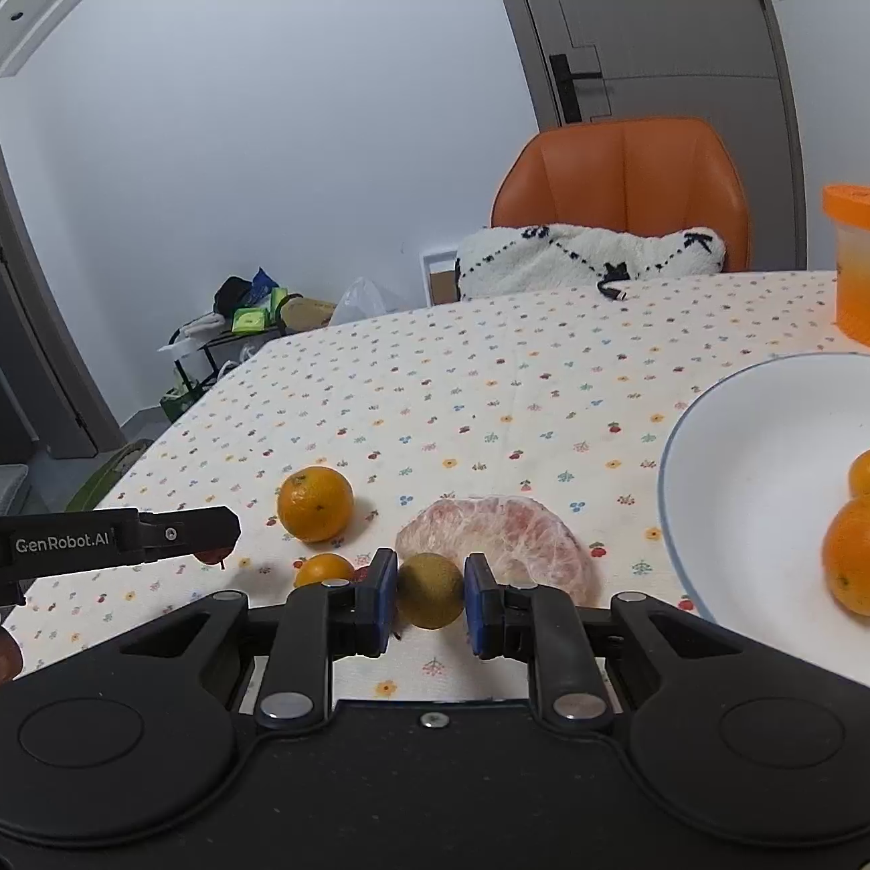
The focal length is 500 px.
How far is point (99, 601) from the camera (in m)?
0.246
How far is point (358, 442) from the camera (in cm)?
31.9
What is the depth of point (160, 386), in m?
2.340
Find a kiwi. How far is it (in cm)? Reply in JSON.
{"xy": [429, 589], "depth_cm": 12.7}
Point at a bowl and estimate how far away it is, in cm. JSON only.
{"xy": [749, 429], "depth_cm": 19.3}
